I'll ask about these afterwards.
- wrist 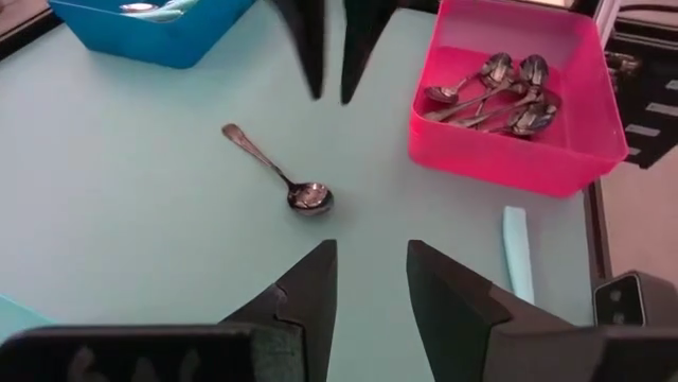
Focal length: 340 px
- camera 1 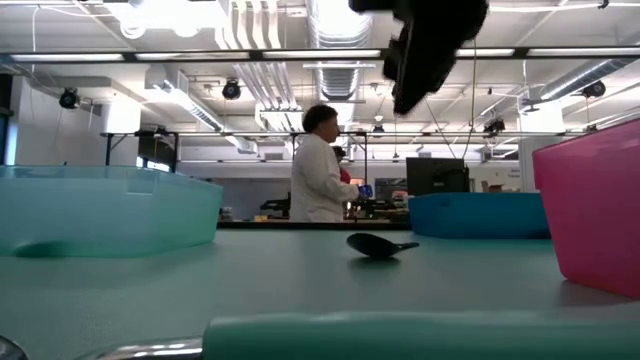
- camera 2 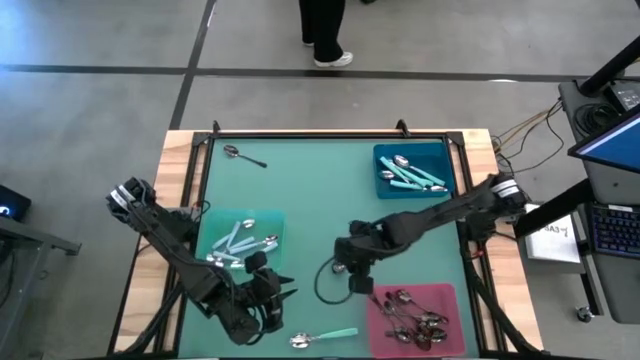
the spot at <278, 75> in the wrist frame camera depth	0.441 m.
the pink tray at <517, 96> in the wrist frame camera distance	0.420 m.
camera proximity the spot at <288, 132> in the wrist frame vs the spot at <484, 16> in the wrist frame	The spot at <288, 132> in the wrist frame.
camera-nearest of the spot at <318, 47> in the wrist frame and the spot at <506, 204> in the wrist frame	The spot at <318, 47> in the wrist frame.
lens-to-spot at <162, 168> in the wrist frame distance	0.350 m.
